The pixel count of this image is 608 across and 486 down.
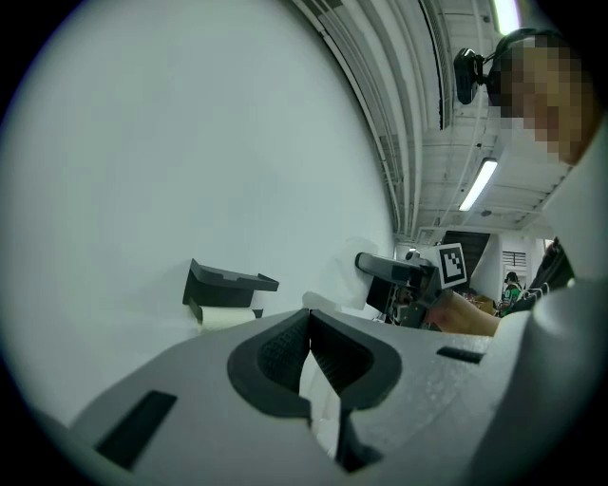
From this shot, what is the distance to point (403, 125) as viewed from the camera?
3.011ft

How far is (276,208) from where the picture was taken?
0.405m

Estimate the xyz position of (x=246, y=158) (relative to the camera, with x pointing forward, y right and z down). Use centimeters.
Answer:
(31.1, -14.6, -20.7)

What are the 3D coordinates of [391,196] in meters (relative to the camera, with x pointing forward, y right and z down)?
(2.264, 1.535, -0.794)

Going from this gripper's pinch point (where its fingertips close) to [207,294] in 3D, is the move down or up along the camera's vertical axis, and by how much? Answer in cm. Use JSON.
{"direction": "down", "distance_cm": 6.1}

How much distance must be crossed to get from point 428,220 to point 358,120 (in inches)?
117.62

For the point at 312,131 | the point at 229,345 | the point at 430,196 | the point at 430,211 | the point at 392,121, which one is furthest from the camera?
the point at 430,211

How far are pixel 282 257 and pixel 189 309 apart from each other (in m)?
0.281

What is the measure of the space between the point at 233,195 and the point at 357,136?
3.710 ft

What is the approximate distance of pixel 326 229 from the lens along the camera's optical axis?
630 mm

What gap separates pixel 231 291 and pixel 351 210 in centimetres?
79.8

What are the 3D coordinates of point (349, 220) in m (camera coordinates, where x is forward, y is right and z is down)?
(0.836, 0.263, -0.126)

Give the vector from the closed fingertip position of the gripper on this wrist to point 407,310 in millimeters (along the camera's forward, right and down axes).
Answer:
(68, 146, 52)

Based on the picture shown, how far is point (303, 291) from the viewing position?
0.530 meters

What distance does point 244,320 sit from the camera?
235 millimetres

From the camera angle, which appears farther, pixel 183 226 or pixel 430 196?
pixel 430 196

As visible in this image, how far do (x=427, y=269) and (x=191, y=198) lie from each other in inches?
16.73

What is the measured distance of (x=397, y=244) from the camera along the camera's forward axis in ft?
14.440

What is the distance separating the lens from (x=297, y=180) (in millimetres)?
464

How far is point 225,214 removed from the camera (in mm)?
290

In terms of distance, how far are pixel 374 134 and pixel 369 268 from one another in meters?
1.495

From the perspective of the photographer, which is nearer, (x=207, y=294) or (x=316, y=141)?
(x=207, y=294)

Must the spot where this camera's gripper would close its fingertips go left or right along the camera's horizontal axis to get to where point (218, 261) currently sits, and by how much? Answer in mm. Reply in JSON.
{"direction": "left", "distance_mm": 197}

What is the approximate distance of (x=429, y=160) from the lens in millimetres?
1429

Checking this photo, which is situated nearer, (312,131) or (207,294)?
(207,294)

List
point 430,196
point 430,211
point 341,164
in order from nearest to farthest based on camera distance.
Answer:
point 341,164 < point 430,196 < point 430,211

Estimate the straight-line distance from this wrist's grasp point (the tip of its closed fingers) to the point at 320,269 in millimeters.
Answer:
516
